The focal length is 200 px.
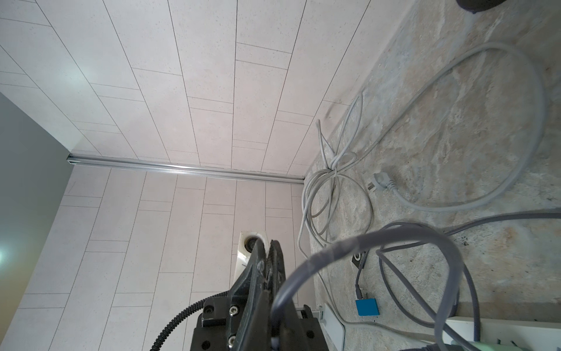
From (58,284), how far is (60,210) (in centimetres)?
24.4

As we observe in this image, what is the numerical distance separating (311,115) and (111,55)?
20.68 inches

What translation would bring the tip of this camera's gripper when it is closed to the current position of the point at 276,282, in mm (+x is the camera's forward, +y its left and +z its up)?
(29, -2, -6)

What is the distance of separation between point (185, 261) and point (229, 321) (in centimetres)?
66.1

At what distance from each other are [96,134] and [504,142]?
99.0 cm

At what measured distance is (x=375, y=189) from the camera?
0.428 m

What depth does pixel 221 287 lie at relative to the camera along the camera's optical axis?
707 millimetres

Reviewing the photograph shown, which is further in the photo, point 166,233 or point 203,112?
point 166,233

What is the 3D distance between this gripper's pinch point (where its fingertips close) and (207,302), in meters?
0.096

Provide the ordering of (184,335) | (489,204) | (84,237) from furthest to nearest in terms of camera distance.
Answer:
1. (84,237)
2. (184,335)
3. (489,204)

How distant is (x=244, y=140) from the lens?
708 millimetres

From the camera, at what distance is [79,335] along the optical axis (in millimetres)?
597

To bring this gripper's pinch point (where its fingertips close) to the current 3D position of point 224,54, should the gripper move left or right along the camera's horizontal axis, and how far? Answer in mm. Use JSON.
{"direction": "left", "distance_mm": 110}

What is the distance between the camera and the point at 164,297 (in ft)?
2.196

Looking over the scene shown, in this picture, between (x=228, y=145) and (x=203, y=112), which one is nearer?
(x=203, y=112)

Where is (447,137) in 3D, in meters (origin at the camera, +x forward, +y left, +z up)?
(0.290, -0.260, 0.067)

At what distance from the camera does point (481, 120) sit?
0.817ft

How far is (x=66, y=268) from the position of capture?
0.656 meters

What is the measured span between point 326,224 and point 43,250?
3.121 feet

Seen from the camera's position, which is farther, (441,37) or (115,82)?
(115,82)

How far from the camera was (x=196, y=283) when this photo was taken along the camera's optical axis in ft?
2.294

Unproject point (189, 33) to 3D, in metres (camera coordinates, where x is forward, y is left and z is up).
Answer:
(0.418, 0.175, 0.303)

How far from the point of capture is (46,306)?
2.004 feet

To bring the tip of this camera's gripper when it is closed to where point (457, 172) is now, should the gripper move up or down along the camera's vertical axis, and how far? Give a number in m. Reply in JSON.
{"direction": "up", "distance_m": 0.069}

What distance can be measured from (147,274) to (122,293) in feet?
0.277

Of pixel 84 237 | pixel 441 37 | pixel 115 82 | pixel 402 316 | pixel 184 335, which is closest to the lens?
pixel 441 37

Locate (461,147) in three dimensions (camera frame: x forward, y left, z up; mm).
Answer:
(270, -262, 49)
